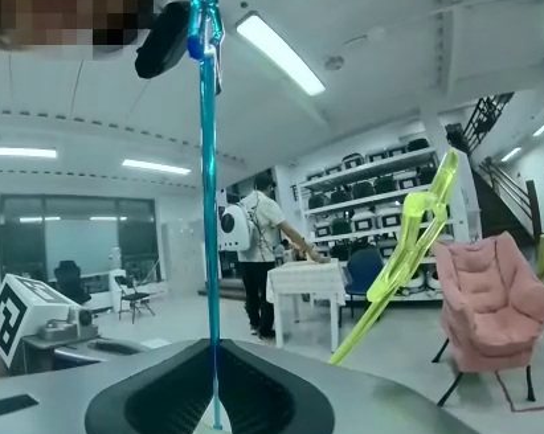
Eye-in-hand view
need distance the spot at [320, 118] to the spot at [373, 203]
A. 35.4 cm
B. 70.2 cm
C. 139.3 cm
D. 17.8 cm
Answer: C
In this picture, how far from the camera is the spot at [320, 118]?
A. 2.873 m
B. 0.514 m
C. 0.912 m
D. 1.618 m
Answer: A
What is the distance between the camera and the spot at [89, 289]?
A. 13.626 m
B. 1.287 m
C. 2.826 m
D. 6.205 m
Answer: C
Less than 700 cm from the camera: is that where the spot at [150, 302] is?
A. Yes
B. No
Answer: A
